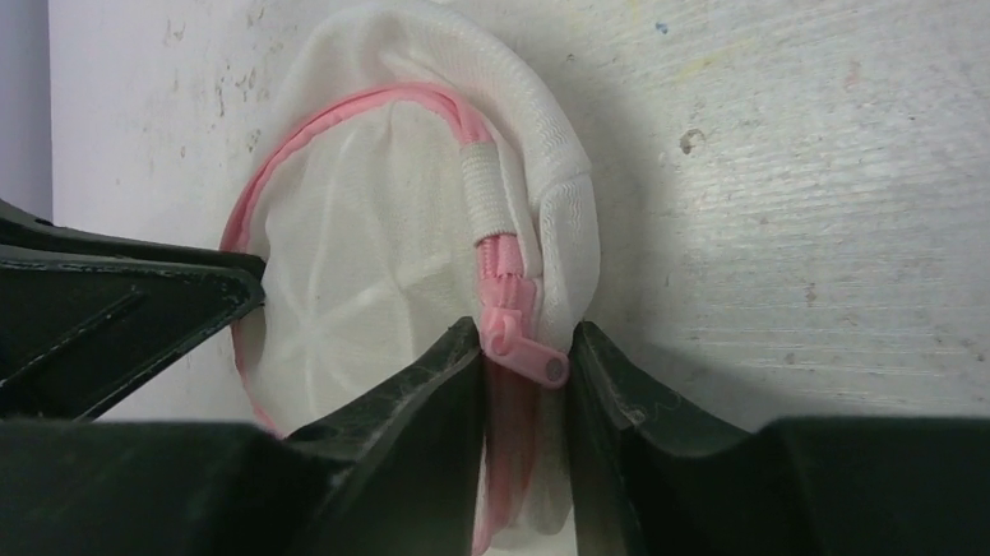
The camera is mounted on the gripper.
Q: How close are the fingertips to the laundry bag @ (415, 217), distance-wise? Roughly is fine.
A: 2 inches
